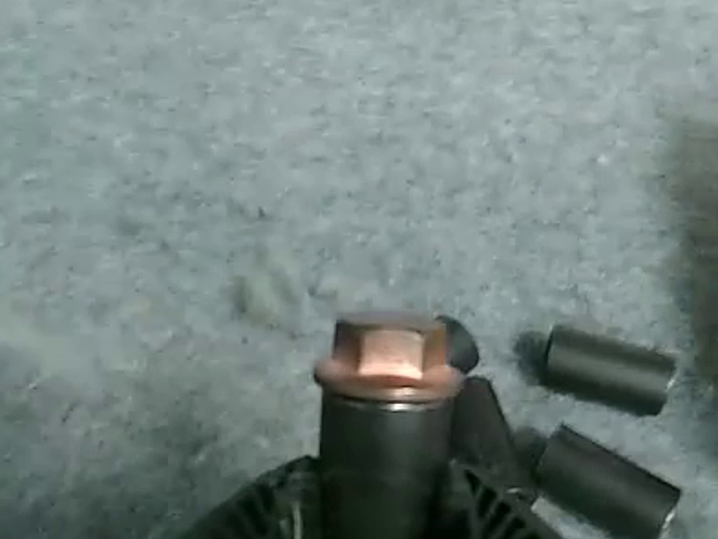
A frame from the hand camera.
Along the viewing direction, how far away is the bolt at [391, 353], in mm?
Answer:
About 110 millimetres from the camera.
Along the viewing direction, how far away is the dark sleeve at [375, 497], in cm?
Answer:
11.1 centimetres, roughly.
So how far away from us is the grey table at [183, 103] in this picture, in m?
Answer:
That's 0.314 metres.
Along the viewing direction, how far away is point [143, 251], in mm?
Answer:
Point [143, 251] sits about 259 millimetres away.
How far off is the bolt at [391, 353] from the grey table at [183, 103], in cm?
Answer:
Straight line: 22.7 centimetres.
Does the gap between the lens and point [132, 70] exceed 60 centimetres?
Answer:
No.
